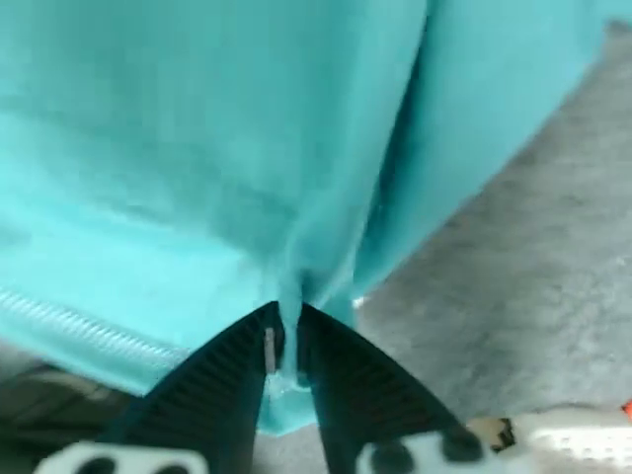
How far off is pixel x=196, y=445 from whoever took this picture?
3.2 in

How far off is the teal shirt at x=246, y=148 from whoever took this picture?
5.6 in

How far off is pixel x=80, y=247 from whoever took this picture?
5.9 in

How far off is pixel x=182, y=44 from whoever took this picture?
5.1 in

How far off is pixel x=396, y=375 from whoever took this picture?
3.8 in

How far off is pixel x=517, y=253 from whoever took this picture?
6.5 in

